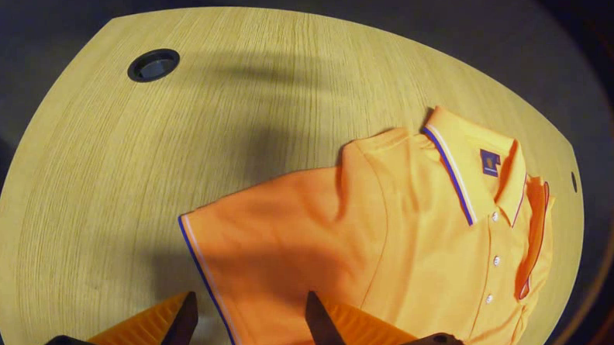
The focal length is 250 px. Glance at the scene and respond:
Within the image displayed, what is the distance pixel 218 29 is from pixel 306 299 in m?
0.298

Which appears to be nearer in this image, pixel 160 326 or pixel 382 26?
pixel 160 326

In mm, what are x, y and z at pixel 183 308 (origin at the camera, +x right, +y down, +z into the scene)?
(-61, 81, 100)

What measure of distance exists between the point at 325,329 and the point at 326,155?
130 millimetres

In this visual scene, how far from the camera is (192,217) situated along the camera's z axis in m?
0.146

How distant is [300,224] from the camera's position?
0.524 ft

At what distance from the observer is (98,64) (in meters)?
0.178

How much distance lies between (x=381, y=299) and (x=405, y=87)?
21.7 cm

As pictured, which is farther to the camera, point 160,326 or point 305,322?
point 305,322

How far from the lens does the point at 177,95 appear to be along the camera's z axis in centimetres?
17.8

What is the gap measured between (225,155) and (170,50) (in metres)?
0.152

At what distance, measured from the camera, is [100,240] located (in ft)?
0.408

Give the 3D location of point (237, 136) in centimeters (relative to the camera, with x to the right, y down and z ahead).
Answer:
(-5.0, -3.0, 17.4)

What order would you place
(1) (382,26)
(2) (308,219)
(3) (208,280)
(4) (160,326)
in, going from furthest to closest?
(1) (382,26), (2) (308,219), (3) (208,280), (4) (160,326)

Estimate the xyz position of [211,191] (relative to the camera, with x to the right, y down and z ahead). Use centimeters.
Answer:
(-6.3, 1.4, 15.6)

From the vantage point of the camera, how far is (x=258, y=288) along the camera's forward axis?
0.455ft

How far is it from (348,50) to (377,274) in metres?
0.238

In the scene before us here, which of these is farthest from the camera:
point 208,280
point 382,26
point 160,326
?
point 382,26

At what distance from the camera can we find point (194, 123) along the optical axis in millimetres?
171

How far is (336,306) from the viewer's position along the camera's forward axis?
0.120 m

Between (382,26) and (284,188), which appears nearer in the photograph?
(284,188)

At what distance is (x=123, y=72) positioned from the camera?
0.586ft

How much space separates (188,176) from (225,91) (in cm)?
8.8
